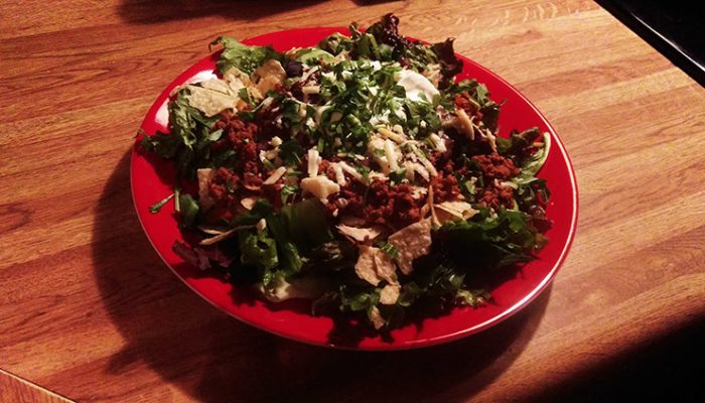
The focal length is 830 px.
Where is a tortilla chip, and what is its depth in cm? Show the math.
Pixel: (411, 244)
Endpoints: (399, 268), (425, 220)
Size in the image = √((425 − 399)² + (268 − 220)²) = 55 px
Actual size ≈ 3.4 cm
Distance from the camera = focal length × actual size / size in the image = 830 × 3.4 / 55 = 51.3 cm
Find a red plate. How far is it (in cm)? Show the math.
Pixel: (297, 312)
Endpoints: (137, 213), (572, 237)
Size in the image = √((572 − 137)² + (237 − 213)²) = 436 px
Actual size ≈ 27.1 cm
Distance from the camera = focal length × actual size / size in the image = 830 × 27.1 / 436 = 51.6 cm
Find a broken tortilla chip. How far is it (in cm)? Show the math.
Pixel: (361, 233)
Endpoints: (337, 229), (381, 233)
Size in the image = √((381 − 337)² + (233 − 229)²) = 44 px
Actual size ≈ 2.7 cm
Distance from the camera = focal length × actual size / size in the image = 830 × 2.7 / 44 = 50.9 cm
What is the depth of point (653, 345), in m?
0.559
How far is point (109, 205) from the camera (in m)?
0.578
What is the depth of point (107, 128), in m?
0.632
